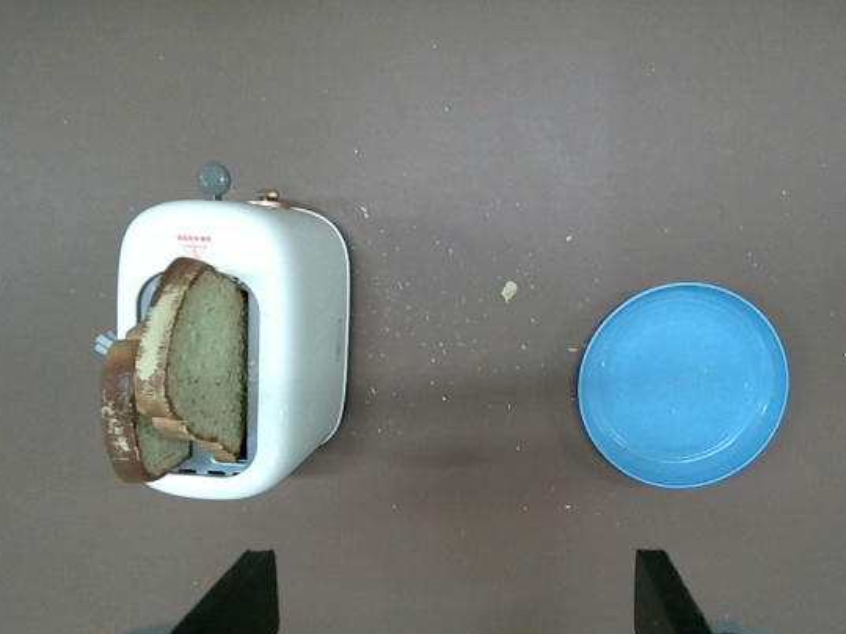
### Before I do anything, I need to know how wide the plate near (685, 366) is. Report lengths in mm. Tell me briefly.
Roughly 199 millimetres.

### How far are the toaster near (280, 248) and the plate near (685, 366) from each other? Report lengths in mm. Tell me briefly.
They're about 382 millimetres apart.

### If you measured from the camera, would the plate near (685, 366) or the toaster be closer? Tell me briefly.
Looks like the toaster.

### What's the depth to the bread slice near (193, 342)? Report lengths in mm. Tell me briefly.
379 millimetres.

